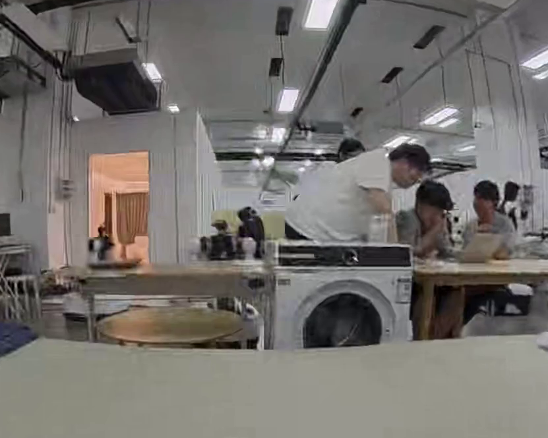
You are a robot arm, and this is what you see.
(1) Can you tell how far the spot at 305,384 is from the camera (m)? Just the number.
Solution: 0.72
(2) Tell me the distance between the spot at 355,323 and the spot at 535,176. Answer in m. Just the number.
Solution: 6.33
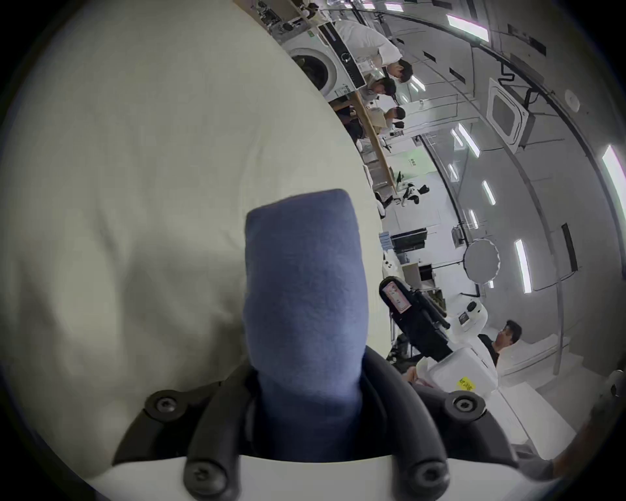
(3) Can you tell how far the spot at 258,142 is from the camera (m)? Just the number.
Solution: 0.19
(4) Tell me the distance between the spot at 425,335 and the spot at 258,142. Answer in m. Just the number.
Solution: 0.30
